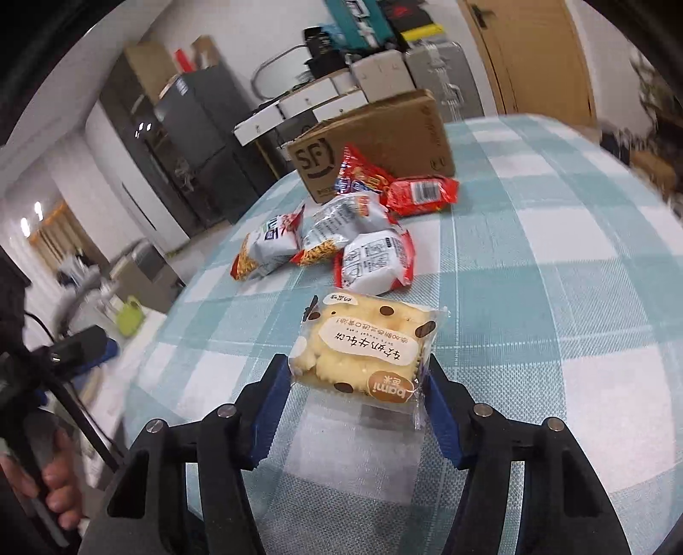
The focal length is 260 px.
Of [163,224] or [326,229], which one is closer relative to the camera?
[326,229]

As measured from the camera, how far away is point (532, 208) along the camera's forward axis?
213mm

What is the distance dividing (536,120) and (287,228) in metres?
0.610

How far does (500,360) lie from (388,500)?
0.343 ft

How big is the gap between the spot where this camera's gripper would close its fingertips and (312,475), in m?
0.078

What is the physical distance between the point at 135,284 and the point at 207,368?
5.169 ft

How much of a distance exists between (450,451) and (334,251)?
0.199 meters

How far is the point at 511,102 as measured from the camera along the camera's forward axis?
148.6 cm

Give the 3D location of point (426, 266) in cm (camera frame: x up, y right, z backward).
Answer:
(2.5, 6.3, -21.7)

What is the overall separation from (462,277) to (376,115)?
9.13 inches

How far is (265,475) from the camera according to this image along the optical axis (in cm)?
13.9

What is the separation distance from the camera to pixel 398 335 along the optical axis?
11.9cm

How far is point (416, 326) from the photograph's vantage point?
123 mm

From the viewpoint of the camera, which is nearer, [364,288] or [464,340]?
[464,340]

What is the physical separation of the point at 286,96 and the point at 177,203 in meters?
2.004

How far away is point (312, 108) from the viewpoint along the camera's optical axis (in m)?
1.615

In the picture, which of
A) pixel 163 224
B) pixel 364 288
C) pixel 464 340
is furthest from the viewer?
pixel 163 224

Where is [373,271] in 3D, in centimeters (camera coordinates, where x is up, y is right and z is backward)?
(1.8, 1.5, -19.5)

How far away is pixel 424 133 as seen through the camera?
274mm

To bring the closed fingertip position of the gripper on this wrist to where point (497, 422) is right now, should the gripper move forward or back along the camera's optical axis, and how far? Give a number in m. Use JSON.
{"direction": "back", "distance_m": 0.062}

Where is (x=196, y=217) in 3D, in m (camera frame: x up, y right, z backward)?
(0.980, -1.961, -2.738)

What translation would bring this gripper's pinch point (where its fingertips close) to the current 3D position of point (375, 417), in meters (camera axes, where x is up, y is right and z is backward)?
(-0.038, 0.012, -0.018)

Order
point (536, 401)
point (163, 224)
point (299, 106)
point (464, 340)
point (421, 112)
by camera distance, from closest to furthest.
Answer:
point (536, 401) < point (464, 340) < point (421, 112) < point (299, 106) < point (163, 224)

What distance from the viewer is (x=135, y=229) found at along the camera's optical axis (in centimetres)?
280.3

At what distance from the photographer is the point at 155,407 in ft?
0.787

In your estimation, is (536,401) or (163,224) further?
(163,224)

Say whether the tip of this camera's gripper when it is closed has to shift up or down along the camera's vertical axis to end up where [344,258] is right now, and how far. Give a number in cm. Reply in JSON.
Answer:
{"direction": "up", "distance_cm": 6.8}
